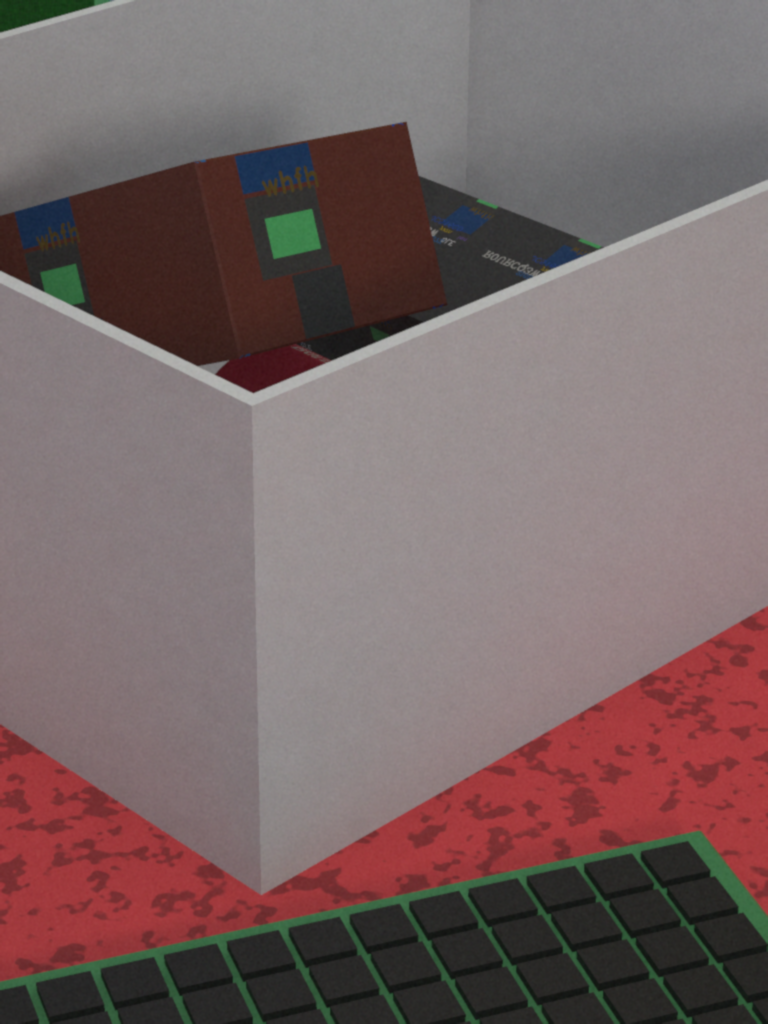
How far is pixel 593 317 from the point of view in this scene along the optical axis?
2.785 feet

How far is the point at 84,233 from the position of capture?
0.923 m

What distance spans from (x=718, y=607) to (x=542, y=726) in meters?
0.093

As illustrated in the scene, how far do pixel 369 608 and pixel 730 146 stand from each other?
377mm

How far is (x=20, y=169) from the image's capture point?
1.048m

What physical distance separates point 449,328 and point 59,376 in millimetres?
120

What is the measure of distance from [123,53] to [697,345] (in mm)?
296

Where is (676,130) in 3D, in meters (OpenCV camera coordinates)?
(0.124, -0.161, 1.135)

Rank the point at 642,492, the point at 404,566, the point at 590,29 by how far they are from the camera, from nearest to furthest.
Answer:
the point at 404,566, the point at 642,492, the point at 590,29

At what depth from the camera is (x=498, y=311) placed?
81.4 cm

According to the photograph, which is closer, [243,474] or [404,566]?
[243,474]

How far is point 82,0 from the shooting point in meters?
3.328

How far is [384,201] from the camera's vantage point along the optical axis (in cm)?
92.7

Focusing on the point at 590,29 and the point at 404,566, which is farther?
the point at 590,29

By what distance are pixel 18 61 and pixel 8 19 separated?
2375 millimetres

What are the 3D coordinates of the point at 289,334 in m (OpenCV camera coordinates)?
(-0.031, -0.059, 0.893)

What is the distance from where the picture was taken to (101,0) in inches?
48.59

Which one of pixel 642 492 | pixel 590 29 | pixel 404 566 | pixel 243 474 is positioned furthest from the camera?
pixel 590 29

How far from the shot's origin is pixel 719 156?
1.122m

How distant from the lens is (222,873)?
843 millimetres

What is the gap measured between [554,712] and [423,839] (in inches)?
3.11

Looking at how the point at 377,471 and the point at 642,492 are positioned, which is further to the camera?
the point at 642,492

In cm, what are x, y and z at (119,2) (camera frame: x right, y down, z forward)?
(-10.4, -20.0, 105.6)
